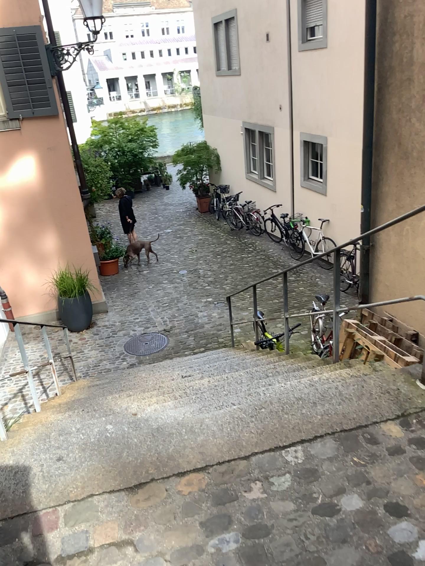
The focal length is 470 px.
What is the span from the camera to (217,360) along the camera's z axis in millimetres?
4305

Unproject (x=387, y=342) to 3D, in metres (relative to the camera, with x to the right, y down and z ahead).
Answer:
(1.69, 0.64, 4.53)

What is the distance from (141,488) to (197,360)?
103 inches

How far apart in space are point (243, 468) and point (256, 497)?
152mm

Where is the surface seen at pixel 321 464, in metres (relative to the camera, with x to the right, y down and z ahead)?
(0.44, 0.75, 1.88)

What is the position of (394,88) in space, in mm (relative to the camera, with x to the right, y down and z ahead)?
(1665, -1721, 4289)

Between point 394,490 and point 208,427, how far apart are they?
0.79m

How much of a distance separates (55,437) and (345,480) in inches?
53.5

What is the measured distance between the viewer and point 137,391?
3.71 m

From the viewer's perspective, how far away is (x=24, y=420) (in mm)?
3096

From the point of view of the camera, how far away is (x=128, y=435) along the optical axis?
2.15 metres

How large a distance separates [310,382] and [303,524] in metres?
1.01

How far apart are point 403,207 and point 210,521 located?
138 inches

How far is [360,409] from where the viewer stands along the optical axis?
2150 mm

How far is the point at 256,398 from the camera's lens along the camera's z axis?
7.77ft

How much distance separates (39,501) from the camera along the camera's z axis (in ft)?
6.05

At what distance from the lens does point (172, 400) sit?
2977mm

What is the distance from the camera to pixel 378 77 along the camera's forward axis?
176 inches
